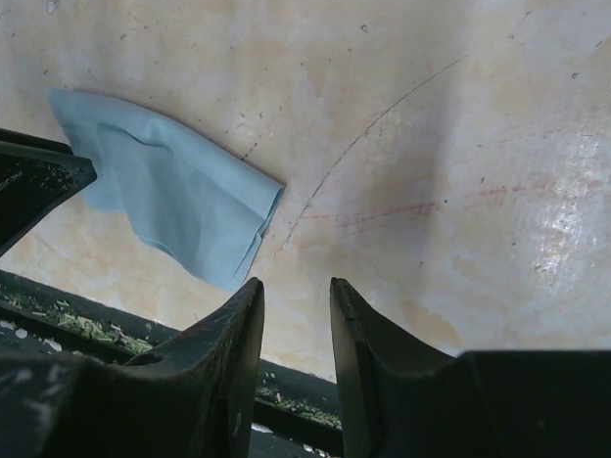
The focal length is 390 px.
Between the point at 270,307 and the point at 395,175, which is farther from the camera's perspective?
the point at 270,307

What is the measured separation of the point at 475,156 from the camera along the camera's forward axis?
0.139 meters

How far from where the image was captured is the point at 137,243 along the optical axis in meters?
0.211

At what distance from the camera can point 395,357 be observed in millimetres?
73

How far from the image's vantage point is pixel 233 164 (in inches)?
6.94

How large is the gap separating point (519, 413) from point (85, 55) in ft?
0.765

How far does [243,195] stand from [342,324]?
0.092m

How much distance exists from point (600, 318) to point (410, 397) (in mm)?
130

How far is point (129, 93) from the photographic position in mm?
190

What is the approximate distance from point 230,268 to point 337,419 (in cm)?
10.1

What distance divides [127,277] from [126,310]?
2.2 cm

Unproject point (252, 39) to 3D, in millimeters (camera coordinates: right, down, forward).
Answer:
(-22, -79, 161)

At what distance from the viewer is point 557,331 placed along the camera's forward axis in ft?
0.466

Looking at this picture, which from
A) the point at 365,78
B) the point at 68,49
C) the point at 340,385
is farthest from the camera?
the point at 68,49

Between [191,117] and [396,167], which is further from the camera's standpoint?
[191,117]

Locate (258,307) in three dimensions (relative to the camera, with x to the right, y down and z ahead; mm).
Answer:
(-15, 25, 124)

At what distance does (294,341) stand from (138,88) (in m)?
0.145

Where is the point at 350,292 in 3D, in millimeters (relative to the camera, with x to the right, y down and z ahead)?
(14, 20, 124)

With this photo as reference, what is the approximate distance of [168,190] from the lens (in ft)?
0.615

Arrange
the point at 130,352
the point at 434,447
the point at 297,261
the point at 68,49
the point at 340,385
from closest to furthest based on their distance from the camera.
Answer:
the point at 434,447, the point at 340,385, the point at 297,261, the point at 68,49, the point at 130,352

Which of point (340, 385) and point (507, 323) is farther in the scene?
point (507, 323)

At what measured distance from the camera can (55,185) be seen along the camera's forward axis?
7.23 inches

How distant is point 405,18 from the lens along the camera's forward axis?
0.450ft
